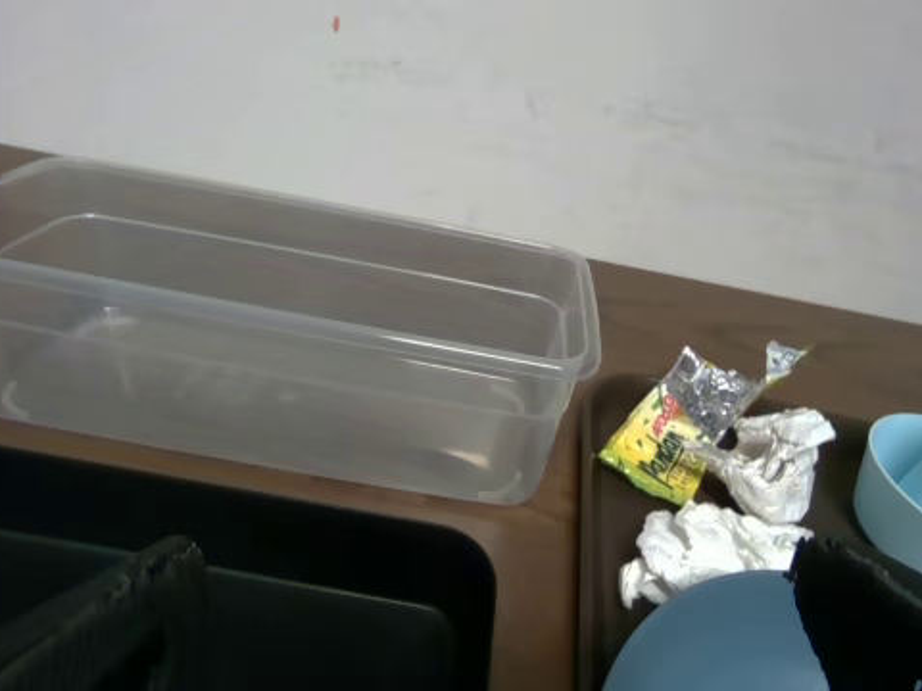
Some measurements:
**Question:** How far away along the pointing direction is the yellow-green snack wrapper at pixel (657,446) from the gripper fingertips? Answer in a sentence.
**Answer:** Depth-wise, along the approach, the yellow-green snack wrapper at pixel (657,446) lies in front of the fingers by 9.6 in.

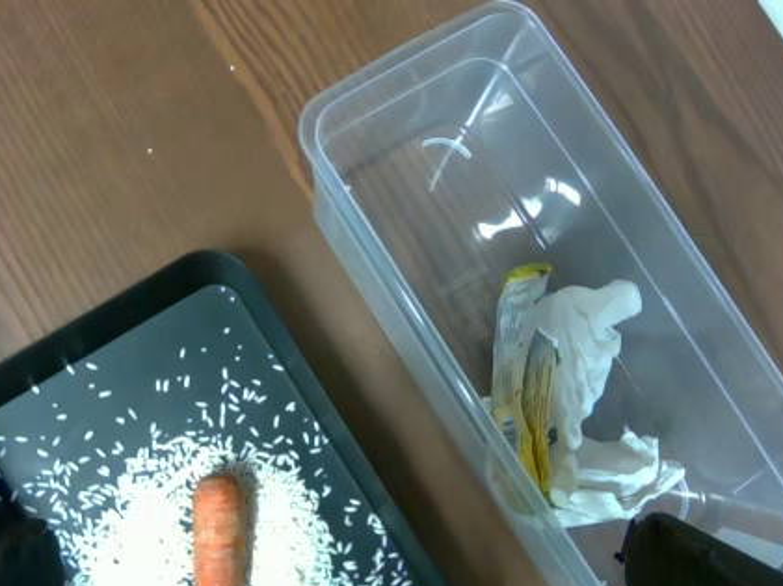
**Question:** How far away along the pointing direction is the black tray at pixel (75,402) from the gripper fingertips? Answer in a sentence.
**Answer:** Depth-wise, along the approach, the black tray at pixel (75,402) lies in front of the fingers by 8.3 in.

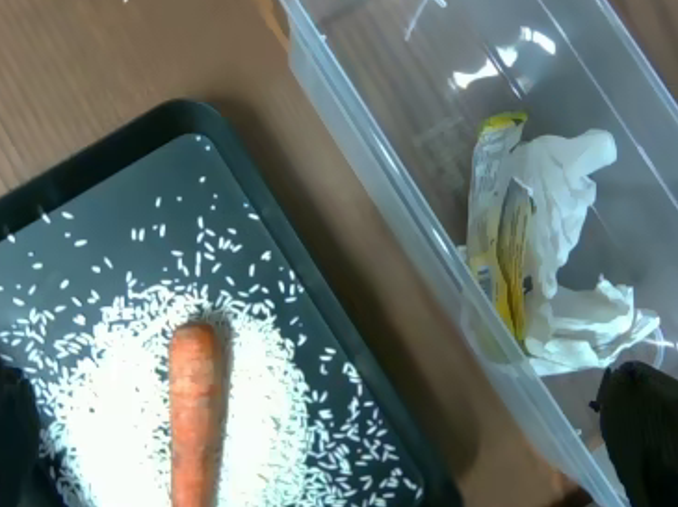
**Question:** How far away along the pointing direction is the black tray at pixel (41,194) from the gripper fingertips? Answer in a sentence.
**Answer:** Depth-wise, along the approach, the black tray at pixel (41,194) lies in front of the fingers by 8.3 in.

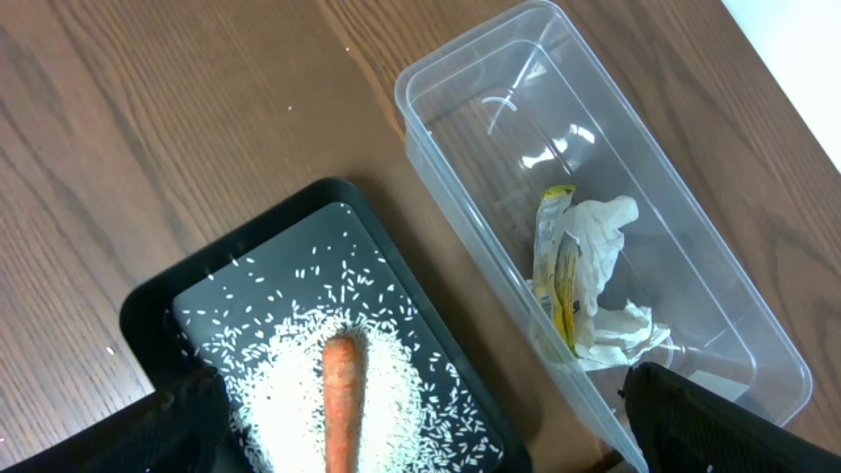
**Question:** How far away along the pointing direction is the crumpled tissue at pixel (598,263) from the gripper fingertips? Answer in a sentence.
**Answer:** Depth-wise, along the approach, the crumpled tissue at pixel (598,263) lies in front of the fingers by 8.1 in.

